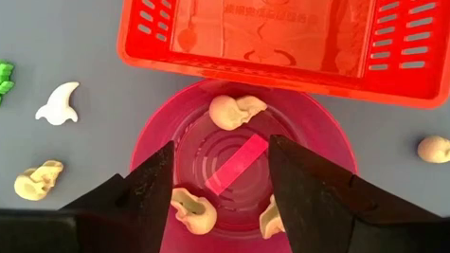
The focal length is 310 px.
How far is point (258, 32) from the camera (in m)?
0.197
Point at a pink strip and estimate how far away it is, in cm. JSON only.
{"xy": [238, 162], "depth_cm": 20.0}
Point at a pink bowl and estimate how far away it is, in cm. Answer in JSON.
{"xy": [325, 135], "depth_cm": 16.5}
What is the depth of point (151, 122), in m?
0.163
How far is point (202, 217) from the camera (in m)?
0.186
